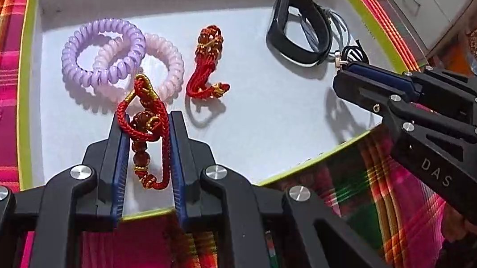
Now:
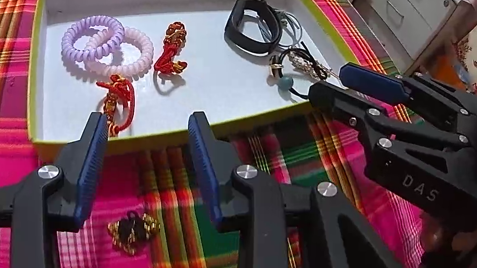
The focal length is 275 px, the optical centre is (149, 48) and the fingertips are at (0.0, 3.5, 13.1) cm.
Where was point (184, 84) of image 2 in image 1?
[225, 111]
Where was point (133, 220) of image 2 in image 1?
out of view
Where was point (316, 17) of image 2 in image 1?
[362, 16]
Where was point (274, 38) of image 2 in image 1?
[324, 44]
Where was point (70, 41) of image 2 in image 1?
[73, 55]
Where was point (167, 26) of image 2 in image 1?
[200, 32]
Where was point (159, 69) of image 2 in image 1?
[194, 94]
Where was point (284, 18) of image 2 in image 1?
[329, 17]
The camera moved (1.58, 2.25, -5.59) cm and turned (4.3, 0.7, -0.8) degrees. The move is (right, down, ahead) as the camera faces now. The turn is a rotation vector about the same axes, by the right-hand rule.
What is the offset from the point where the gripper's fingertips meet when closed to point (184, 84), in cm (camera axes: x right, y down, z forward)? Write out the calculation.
In image 1: (225, 111)
Lens distortion: small
Without the rotation = (225, 111) rotated by (-4.3, -0.7, 0.8) degrees = (222, 134)
Disparity in y = 134 - 84 = 50 px
Pixels from centre = 134 - 48 = 86 px
Depth = (focal length * move down - pixels from centre * move ahead) / disparity = (275 * 2.25 - 86 * (-5.59)) / 50 = (618.75 - (-480.74)) / 50 = 1099.49 / 50 = 22.0 cm
Right of the camera = (x - centre x) * depth / focal length = (184 - 149) * 22.0 / 275 = 2.8 cm
Down from the camera = (y - centre y) * depth / focal length = (84 - 48) * 22.0 / 275 = 2.9 cm
From the fingertips = (right, down, depth) - fingertips = (2.8, 2.9, 22.0) - (0.0, 3.5, 13.1) = (2.8, -0.6, 8.9) cm
Between the fingers? no
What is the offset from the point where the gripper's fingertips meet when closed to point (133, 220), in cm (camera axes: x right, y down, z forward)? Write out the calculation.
In image 1: out of view, so can't triangulate
Estimated depth: about 13.2 cm
Right of the camera: about -0.9 cm
Down from the camera: about 9.7 cm
From the fingertips = (right, down, depth) - fingertips = (-0.9, 9.7, 13.2) - (0.0, 3.5, 13.1) = (-0.9, 6.2, 0.1) cm
Between the fingers? no
